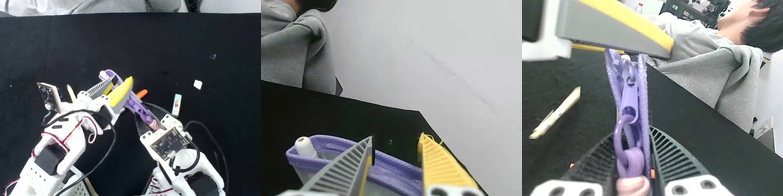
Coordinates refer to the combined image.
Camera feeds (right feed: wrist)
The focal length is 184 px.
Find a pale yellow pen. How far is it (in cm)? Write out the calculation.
Pixel: (556, 114)
Endpoints: (531, 139), (580, 90)
Size in the image = sqrt((580 - 531)^2 + (139 - 90)^2) = 69 px
True size: about 12.9 cm
Distance from the camera = focal length * true size / size in the image = 184 * 12.9 / 69 = 34.4 cm
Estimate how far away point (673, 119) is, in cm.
41.9
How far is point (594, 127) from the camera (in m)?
0.330
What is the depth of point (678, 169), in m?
0.085
